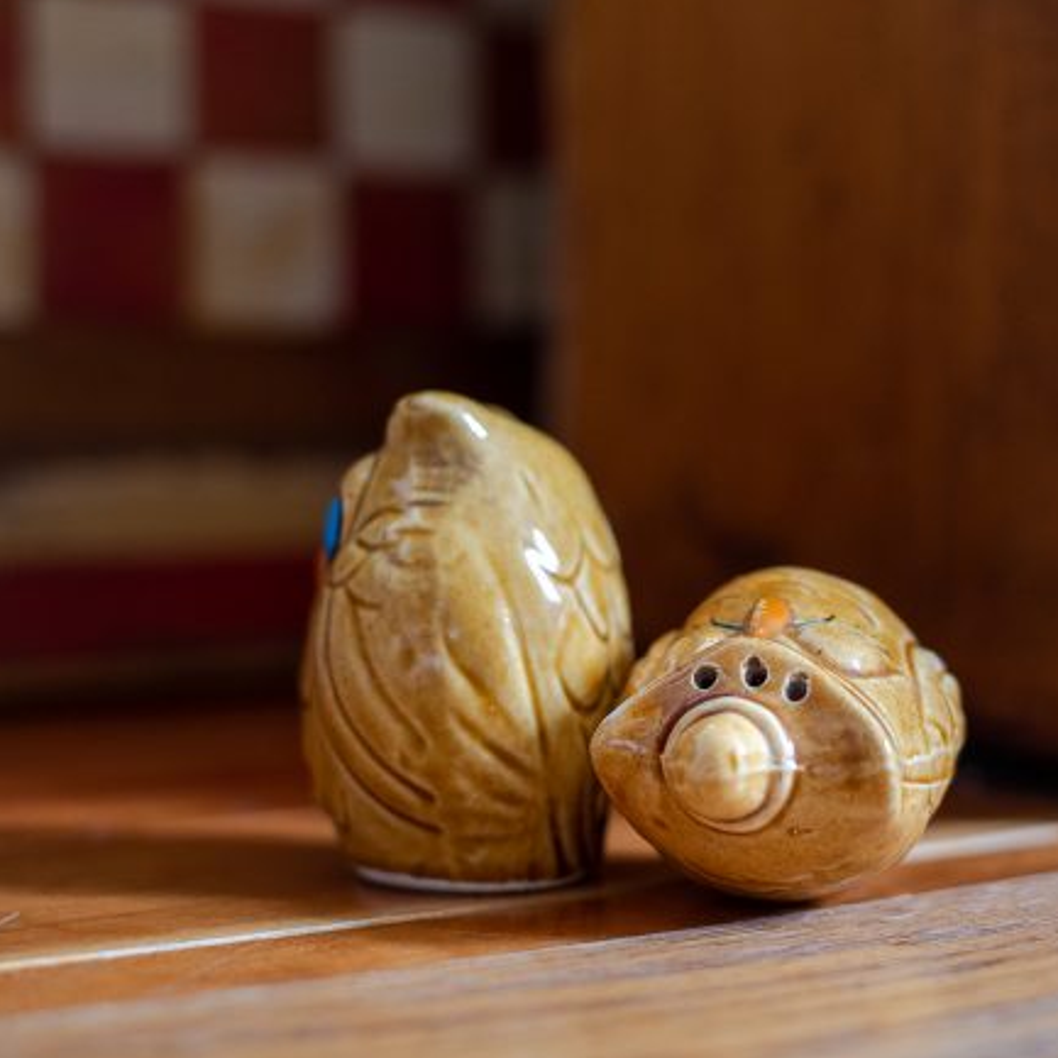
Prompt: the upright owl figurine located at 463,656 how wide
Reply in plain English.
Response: The physical width of the upright owl figurine located at 463,656 comes out to 5.5cm.

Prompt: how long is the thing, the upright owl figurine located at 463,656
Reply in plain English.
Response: In the real world, the longest dimension of the upright owl figurine located at 463,656 is about 8.4cm.

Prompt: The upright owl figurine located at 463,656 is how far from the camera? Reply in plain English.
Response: From where the picture was taken, the upright owl figurine located at 463,656 is about 45.8cm away.

